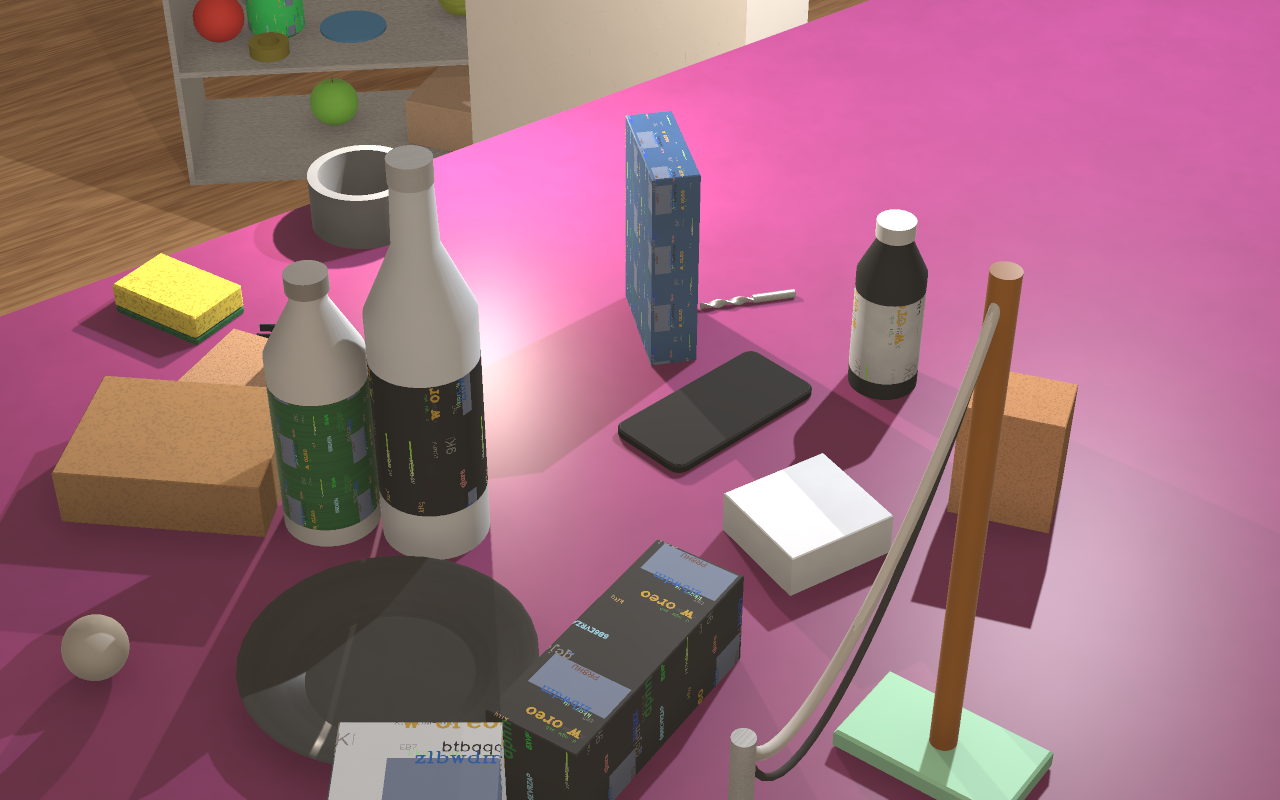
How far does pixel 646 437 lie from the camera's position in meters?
1.51

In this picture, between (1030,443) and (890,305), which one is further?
(890,305)

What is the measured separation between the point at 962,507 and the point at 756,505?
0.944 ft

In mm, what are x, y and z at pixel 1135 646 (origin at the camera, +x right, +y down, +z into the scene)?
(329, 164, 1345)

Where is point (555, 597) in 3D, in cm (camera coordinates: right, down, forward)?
(-5.8, 13.5, 138.1)

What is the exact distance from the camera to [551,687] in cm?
121.0

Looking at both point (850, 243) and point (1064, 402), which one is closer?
point (1064, 402)

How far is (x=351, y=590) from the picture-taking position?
136.6 centimetres

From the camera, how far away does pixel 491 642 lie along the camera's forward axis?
1.33m

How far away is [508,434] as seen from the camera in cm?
152.5

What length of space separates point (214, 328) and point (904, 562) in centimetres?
74.3

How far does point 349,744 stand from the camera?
3.370ft

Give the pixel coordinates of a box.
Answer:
(662, 236)

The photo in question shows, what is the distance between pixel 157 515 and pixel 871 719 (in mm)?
524

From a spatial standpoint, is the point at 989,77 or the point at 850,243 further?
the point at 989,77

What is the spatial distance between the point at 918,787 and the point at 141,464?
0.58 m

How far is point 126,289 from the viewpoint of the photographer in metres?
1.63

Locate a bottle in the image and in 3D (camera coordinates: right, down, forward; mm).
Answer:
(425,377), at (-139, -15, 1316)

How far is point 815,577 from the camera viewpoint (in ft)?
4.55
